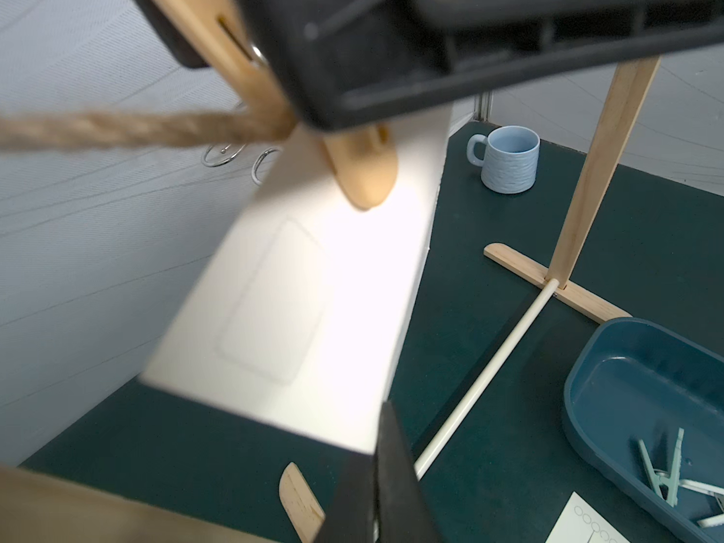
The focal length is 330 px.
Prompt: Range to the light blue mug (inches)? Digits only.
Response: 24.0

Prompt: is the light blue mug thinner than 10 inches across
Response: Yes.

